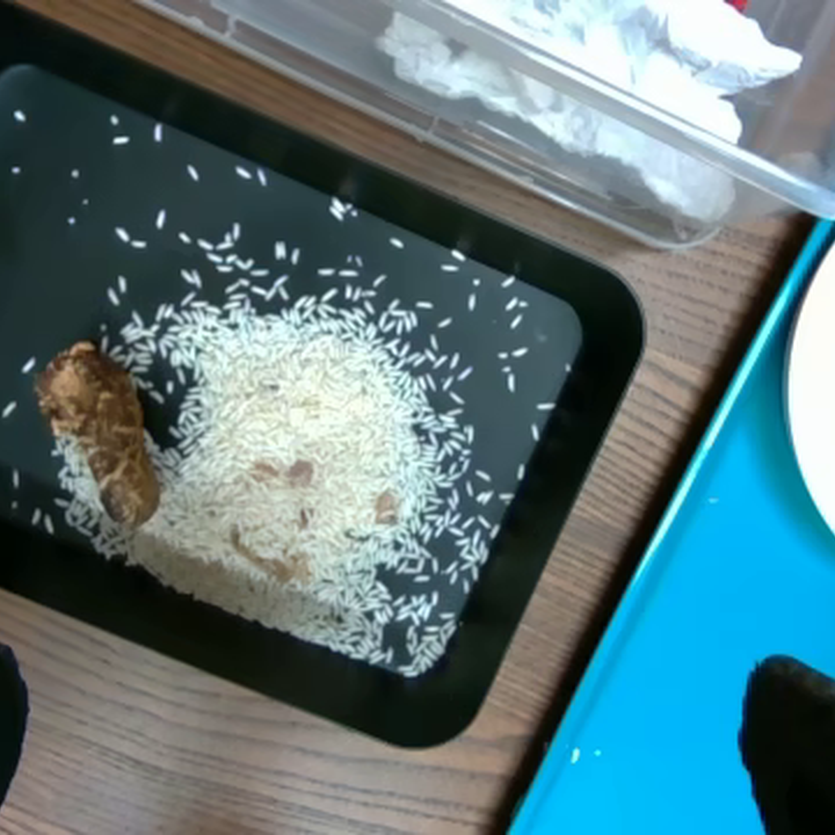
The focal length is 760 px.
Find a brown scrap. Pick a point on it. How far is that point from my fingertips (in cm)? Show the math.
Where the fingertips would meet: pixel (379, 686), depth ≈ 9.5 cm
Brown scrap: pixel (84, 383), depth ≈ 26.9 cm
Ahead = object depth - fingertip depth = 26.9 - 9.5 = 17.4 cm
Right of the fingertips ≈ -10.7 cm
Down from the fingertips ≈ -4.6 cm
Straight-line distance = √(ahead² + right² + down²) = √(17.4² + (-10.7)² + (-4.6)²) = 20.9 cm
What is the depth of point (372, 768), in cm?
31.4
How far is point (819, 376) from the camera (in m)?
0.288
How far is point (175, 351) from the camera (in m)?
0.290
